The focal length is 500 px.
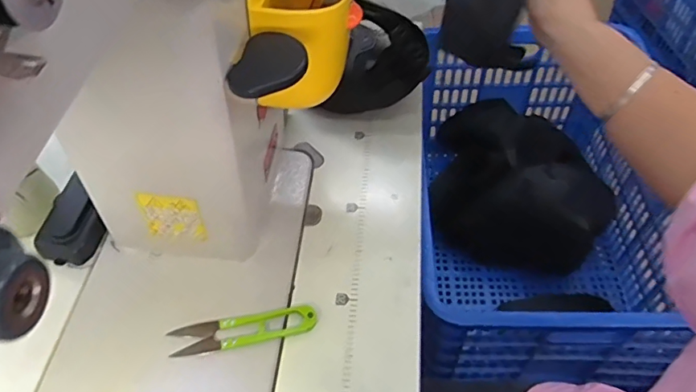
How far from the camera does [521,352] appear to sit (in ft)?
2.25

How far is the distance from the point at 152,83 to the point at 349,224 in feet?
0.79

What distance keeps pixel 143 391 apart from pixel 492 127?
0.81 meters

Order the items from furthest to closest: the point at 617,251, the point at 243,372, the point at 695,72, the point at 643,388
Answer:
the point at 695,72, the point at 617,251, the point at 643,388, the point at 243,372

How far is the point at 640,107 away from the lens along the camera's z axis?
16.08 inches

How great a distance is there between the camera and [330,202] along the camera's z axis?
509mm

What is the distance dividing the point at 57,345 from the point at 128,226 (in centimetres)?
10.7

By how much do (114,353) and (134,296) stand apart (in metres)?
0.05

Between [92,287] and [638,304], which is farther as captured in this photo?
[638,304]

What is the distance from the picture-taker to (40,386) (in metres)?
0.38

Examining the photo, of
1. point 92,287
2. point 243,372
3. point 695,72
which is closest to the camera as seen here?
point 243,372

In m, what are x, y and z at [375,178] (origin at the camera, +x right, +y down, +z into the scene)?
(0.029, -0.018, 0.522)

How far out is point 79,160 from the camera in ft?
1.21

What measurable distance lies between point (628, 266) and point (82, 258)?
0.86 meters

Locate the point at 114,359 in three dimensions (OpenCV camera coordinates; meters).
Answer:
(-0.187, 0.131, 0.404)

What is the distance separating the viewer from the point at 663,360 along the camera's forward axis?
0.68 meters

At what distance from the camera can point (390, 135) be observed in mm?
561

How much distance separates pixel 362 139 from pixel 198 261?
221 millimetres

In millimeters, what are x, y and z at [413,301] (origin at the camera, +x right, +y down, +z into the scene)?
(57, 92, 438)

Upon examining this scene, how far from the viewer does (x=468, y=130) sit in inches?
40.56

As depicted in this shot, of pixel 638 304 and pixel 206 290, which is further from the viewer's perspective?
pixel 638 304

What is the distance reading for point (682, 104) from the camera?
1.301ft

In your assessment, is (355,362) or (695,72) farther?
(695,72)
